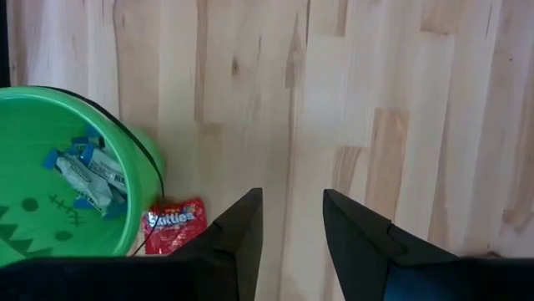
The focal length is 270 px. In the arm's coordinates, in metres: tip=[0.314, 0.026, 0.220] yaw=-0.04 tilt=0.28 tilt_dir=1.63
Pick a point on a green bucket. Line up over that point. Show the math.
Green bucket: pixel (33, 109)
Where the gripper would land: (283, 156)
Offset right in the image ≈ -0.210 m
Offset up in the image ≈ 0.049 m
Image right, in the arm's axes = (cos(yaw), sin(yaw)) = (cos(-0.04), sin(-0.04)) = (0.999, -0.040)
Image up, in the arm's axes = (-sin(yaw), cos(yaw)) = (0.040, 0.999)
Move = offset right * image right + offset up * image up = -0.210 * (0.999, -0.040) + 0.049 * (0.040, 0.999) = (-0.208, 0.057) m
New position = tip + move = (0.314, 0.026) + (-0.208, 0.057) = (0.106, 0.083) m
Length of the move = sqrt((-0.208)^2 + 0.057^2) = 0.216 m
Lined up before moving (within 0.02 m)? 0.216 >= 0.02, so no
